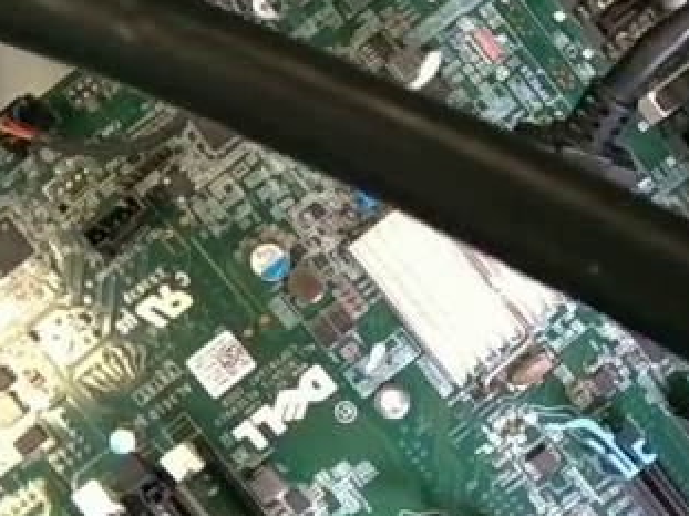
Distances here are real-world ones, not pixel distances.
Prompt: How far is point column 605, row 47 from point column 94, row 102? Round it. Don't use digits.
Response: twelve centimetres

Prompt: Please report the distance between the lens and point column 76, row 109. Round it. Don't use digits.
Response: twenty-one centimetres

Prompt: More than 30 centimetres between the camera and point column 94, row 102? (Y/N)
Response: N

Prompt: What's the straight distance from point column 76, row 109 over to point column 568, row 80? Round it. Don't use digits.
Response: twelve centimetres

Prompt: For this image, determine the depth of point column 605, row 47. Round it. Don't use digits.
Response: twenty-one centimetres

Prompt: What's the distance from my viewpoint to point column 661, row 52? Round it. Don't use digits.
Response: thirteen centimetres

